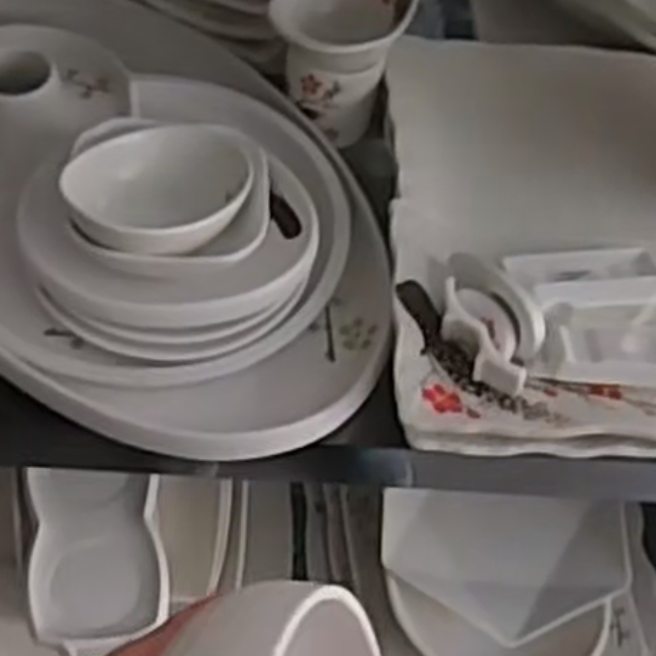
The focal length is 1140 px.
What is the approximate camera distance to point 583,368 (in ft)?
2.128

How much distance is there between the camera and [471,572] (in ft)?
3.043

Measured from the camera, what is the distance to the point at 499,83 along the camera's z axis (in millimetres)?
834

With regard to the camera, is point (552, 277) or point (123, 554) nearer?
point (552, 277)

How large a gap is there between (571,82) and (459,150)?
12.6cm

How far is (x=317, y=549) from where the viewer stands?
3.302 feet

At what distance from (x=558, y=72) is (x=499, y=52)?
45 millimetres

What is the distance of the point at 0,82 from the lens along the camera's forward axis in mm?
756

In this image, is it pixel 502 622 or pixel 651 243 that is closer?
pixel 651 243

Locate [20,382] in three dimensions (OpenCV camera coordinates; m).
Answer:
(-0.180, 0.032, 0.657)

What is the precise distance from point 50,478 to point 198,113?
0.305 m

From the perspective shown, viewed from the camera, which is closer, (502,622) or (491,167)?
(491,167)

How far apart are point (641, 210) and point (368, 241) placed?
0.188 metres

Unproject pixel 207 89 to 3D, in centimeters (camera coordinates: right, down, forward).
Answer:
(-8.6, -16.9, 81.4)

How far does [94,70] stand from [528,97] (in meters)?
0.309

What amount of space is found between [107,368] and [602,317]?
0.298 m

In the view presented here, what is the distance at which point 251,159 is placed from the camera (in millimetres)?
690

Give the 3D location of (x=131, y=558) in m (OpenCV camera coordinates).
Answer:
(-0.148, 0.174, 0.849)

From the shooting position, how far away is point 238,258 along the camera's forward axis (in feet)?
2.188

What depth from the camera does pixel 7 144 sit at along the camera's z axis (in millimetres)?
746

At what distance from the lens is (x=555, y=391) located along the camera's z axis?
2.169 feet
